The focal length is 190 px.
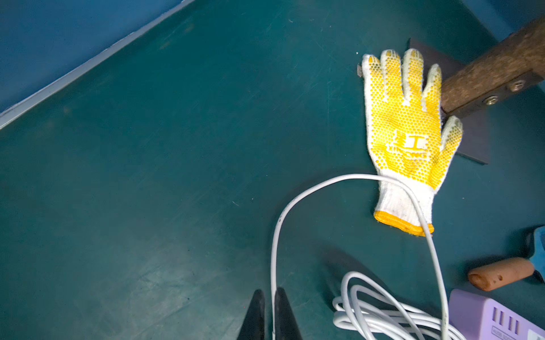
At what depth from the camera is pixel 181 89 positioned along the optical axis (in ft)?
0.63

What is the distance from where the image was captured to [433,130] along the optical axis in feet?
0.75

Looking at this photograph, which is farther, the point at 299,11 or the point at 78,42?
the point at 299,11

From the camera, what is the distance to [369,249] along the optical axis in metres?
0.20

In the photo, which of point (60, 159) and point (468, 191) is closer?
point (60, 159)

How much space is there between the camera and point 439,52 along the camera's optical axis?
0.28m

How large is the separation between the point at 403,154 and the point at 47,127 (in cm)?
35.3

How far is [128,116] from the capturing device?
176 millimetres

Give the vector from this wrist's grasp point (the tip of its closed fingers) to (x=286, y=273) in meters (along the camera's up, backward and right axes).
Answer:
(-0.028, -0.086, 0.016)

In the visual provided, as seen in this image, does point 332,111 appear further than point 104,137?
Yes

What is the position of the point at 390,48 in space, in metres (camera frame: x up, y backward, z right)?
(0.175, -0.261, 0.167)

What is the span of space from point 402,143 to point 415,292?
15.7 cm

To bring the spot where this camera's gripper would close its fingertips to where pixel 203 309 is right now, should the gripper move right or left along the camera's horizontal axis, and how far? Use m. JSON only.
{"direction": "left", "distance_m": 0.055}

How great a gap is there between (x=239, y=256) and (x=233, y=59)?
0.19m

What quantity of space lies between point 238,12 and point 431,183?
291 mm

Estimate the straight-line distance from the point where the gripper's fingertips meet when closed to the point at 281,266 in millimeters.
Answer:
89

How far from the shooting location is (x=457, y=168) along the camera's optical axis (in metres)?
0.25

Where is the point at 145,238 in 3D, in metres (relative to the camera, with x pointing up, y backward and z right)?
(-0.043, -0.162, -0.105)

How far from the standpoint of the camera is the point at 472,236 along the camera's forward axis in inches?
9.26

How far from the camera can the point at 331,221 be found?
199mm

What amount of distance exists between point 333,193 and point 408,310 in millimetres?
132

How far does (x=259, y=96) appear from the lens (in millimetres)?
207

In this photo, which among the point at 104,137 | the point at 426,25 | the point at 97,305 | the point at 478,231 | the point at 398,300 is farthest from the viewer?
the point at 426,25

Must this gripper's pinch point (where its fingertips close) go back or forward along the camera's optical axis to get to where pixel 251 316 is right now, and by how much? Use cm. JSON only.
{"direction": "back", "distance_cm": 2.2}

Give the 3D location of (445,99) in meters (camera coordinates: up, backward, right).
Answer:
(0.104, -0.247, 0.228)

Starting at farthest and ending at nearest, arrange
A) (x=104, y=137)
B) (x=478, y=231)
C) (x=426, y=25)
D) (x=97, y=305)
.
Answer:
(x=426, y=25) → (x=478, y=231) → (x=104, y=137) → (x=97, y=305)

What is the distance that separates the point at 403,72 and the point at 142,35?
306 mm
